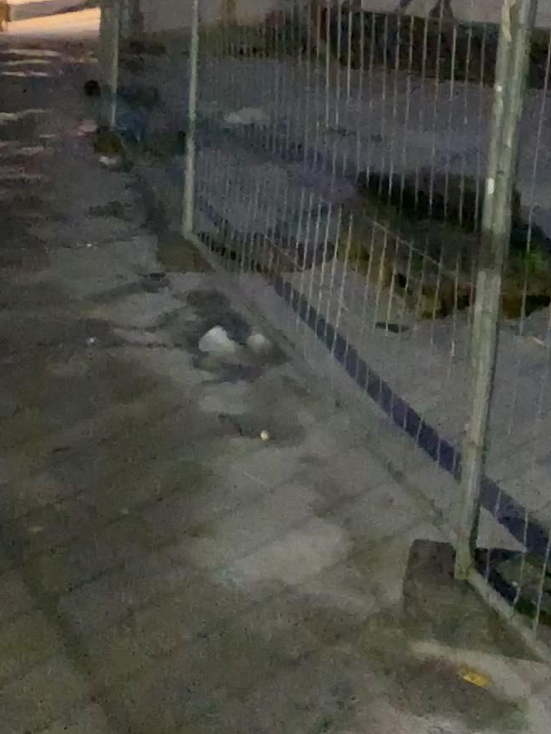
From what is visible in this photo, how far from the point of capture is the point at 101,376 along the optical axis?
4.54 m

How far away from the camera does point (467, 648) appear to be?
9.82ft

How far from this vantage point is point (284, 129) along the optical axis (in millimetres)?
4763

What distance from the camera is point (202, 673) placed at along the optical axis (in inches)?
112

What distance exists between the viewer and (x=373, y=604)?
3180 millimetres

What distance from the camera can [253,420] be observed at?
168 inches

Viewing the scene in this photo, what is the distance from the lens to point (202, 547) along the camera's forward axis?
11.2 feet
